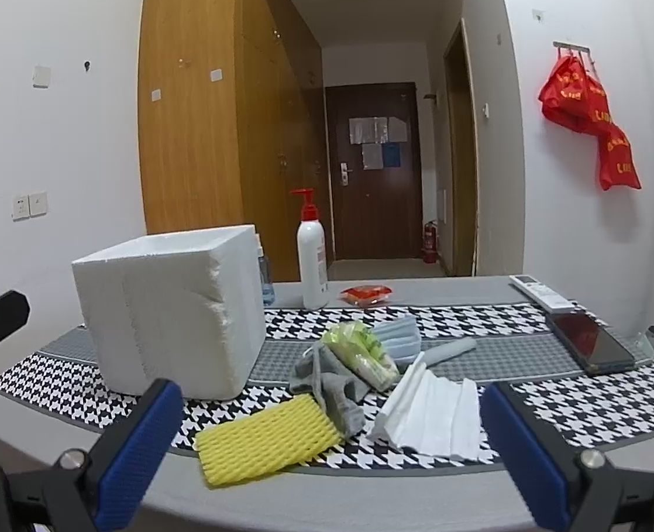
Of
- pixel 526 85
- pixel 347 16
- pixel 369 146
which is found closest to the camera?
pixel 526 85

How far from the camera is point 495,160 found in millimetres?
1677

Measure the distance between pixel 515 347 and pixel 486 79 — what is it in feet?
5.799

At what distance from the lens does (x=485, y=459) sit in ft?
0.766

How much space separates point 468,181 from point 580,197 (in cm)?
151.5

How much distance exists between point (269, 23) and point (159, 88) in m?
0.889

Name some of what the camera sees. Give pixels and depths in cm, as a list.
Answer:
- houndstooth-covered worktop (623,398): 25.8 cm

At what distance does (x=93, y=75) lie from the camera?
123.3 centimetres

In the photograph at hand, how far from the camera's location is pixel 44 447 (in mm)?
243

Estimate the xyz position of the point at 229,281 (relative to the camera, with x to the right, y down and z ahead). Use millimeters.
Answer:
(-98, 15, 351)

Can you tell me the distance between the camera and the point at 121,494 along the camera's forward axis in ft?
0.201

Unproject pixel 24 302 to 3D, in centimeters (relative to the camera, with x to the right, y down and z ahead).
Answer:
(-15.0, 1.6, 13.0)

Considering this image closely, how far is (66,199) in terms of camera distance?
118.7cm

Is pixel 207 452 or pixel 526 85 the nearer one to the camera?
pixel 207 452

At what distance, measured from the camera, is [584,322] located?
0.416 metres

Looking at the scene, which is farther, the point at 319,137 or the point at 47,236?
the point at 319,137

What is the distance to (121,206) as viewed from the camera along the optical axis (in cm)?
155.4

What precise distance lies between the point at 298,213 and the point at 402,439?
98.86 inches
